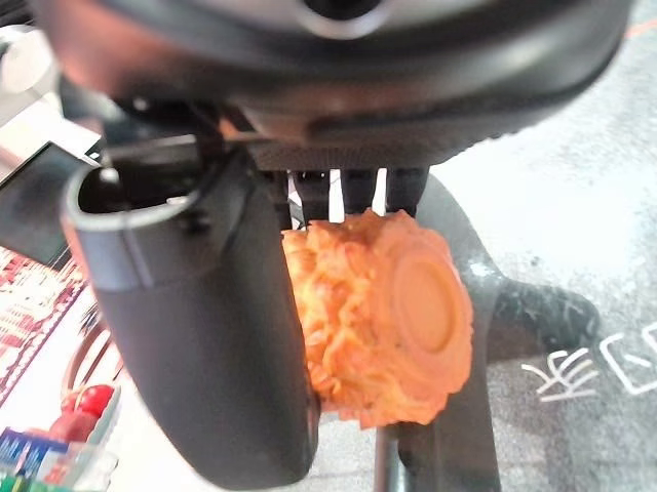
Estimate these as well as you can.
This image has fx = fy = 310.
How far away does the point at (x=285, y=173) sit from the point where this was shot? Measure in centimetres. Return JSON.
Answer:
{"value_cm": 11.2}
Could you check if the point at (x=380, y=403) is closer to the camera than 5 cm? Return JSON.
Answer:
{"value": false}
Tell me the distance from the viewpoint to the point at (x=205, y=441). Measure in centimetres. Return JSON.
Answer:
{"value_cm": 6.0}
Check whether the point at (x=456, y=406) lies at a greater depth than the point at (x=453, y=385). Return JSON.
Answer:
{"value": true}
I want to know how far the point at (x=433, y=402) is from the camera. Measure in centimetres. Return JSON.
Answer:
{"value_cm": 9.4}
